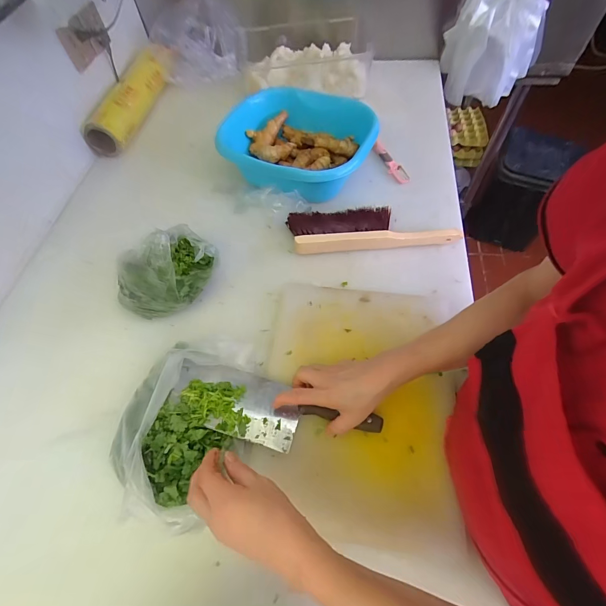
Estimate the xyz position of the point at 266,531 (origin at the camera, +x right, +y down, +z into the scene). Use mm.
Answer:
(-32, 200, 296)

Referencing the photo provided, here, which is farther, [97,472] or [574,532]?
[97,472]

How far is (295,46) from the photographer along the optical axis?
1000mm

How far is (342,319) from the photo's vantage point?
581 mm

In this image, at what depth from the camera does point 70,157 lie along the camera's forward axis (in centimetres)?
74.8

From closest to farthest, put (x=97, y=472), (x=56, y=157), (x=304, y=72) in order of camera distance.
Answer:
1. (x=97, y=472)
2. (x=56, y=157)
3. (x=304, y=72)

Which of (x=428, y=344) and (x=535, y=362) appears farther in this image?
(x=428, y=344)

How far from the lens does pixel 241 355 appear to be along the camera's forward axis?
1.642ft

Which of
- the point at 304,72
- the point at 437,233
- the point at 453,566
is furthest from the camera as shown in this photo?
the point at 304,72

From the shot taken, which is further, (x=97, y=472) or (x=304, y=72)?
(x=304, y=72)

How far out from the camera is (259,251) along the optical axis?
672 millimetres

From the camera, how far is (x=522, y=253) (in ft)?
5.14

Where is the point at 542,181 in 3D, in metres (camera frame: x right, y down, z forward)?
(0.870, -0.443, 1.260)

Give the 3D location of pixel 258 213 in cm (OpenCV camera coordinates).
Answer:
(-9.7, -19.4, 73.2)

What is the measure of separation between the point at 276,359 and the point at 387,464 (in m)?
0.22

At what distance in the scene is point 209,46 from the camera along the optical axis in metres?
0.91

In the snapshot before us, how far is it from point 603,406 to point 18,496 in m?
0.67

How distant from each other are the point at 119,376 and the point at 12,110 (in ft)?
1.78

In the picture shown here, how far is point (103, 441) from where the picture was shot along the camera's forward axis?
20.11 inches

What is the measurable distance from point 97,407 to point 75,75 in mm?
731

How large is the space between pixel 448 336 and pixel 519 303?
0.08 metres

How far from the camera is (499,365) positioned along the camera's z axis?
0.28 metres

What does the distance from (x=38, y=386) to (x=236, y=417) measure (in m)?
0.35
